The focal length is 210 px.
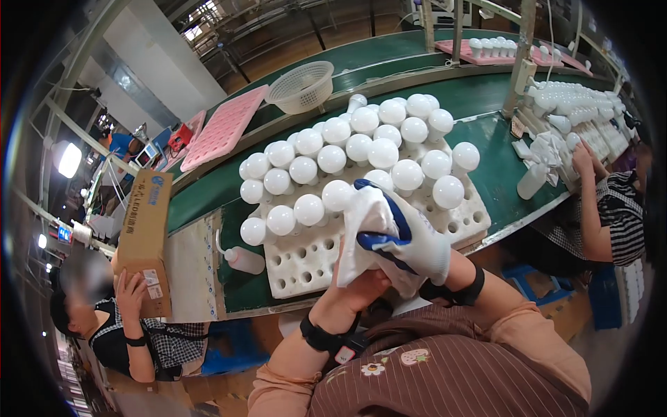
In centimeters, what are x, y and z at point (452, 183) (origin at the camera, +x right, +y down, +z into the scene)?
(23.3, -6.2, 37.4)

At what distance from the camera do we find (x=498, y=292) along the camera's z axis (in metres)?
0.241

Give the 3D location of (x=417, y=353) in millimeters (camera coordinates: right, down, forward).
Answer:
(116, 192, 235)

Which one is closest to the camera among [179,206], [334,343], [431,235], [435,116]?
[431,235]

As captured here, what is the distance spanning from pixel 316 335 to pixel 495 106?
0.959 metres

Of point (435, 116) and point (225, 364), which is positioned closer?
point (435, 116)

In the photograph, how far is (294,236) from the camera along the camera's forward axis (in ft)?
1.694

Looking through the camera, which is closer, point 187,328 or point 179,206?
point 187,328

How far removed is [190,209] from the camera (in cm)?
87.4

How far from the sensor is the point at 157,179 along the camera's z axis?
53.4 centimetres

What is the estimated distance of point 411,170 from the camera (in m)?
0.407

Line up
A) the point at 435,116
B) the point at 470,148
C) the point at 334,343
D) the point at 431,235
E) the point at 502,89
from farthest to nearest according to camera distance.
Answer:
the point at 502,89
the point at 435,116
the point at 470,148
the point at 334,343
the point at 431,235

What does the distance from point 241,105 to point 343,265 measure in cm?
101.8

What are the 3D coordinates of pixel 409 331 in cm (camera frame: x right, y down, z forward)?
(14.6, 22.9, 35.7)

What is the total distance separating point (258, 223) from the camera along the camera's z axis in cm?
46.9

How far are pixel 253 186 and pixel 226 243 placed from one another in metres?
0.286

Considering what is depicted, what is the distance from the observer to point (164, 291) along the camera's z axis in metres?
0.459

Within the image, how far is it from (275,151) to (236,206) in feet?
1.102

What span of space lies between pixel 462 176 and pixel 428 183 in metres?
0.093

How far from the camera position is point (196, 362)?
0.665 metres

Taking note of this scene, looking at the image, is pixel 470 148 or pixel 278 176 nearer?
pixel 470 148

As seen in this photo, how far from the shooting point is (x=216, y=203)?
878 mm

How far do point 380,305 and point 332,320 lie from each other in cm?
65.0
